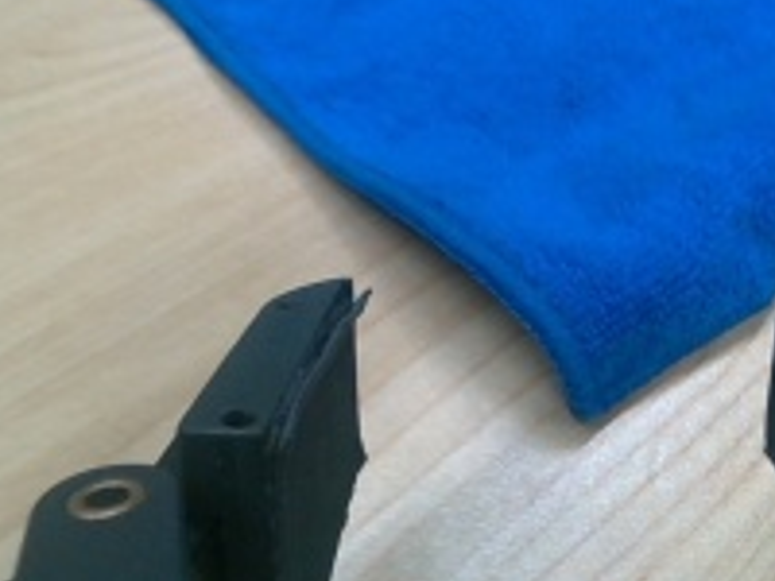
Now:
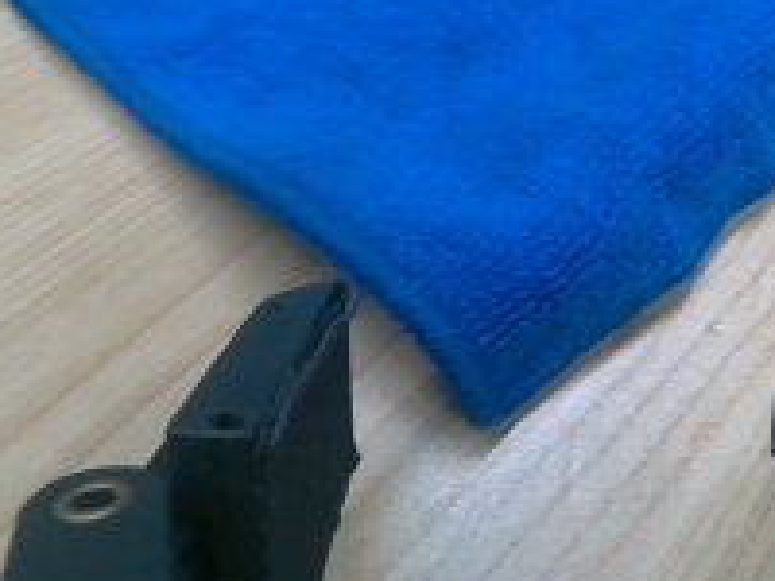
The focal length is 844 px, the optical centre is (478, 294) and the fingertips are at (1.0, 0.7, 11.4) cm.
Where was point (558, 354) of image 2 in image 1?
[651, 363]
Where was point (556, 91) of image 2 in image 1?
[660, 143]
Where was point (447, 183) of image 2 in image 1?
[566, 214]
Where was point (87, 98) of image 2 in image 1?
[254, 124]
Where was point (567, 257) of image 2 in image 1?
[667, 281]
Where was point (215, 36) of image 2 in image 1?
[364, 79]
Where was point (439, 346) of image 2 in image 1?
[558, 345]
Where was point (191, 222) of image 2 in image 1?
[340, 233]
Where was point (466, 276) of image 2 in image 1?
[584, 289]
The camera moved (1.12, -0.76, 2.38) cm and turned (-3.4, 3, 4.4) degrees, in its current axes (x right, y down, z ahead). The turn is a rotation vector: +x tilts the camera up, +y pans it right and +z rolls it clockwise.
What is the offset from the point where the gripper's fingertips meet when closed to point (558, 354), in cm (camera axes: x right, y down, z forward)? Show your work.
Same point in image 1: (651, 363)
Lens distortion: small
Corrected for the turn = (651, 363) rotated by (3.4, -3, -4.4) degrees = (608, 301)
Disparity in y = 301 - 354 = -53 px
Pixels from centre = 301 - 294 = 7 px
Depth = (focal length * move down - pixels from centre * move ahead) / disparity = (844 * (-0.76) - 7 * 2.38) / (-53) = (-641.44 - 16.66) / (-53) = -658.1 / (-53) = 12.4 cm
Right of the camera = (x - centre x) * depth / focal length = (558 - 478) * 12.4 / 844 = 1.2 cm
Down from the camera = (y - centre y) * depth / focal length = (354 - 294) * 12.4 / 844 = 0.9 cm
Offset = (right, down, depth) - fingertips = (1.2, 0.9, 12.4) - (1.0, 0.7, 11.4) = (0.2, 0.2, 1.0) cm
If I closed now, would that point be between the fingertips? maybe
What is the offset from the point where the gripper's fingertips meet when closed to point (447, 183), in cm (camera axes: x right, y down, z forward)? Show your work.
Same point in image 1: (566, 214)
Lens distortion: small
Corrected for the turn = (566, 214) rotated by (3.4, -3, -4.4) degrees = (514, 159)
Disparity in x = 514 - 447 = 67 px
Pixels from centre = 514 - 478 = 36 px
Depth = (focal length * move right - pixels from centre * move ahead) / disparity = (844 * 1.12 - 36 * 2.38) / 67 = (945.28 - 85.68) / 67 = 859.6 / 67 = 12.8 cm
Right of the camera = (x - centre x) * depth / focal length = (447 - 478) * 12.8 / 844 = -0.5 cm
Down from the camera = (y - centre y) * depth / focal length = (183 - 294) * 12.8 / 844 = -1.7 cm
Offset = (right, down, depth) - fingertips = (-0.5, -1.7, 12.8) - (1.0, 0.7, 11.4) = (-1.5, -2.4, 1.4) cm
If I closed now, would that point be between the fingertips? no
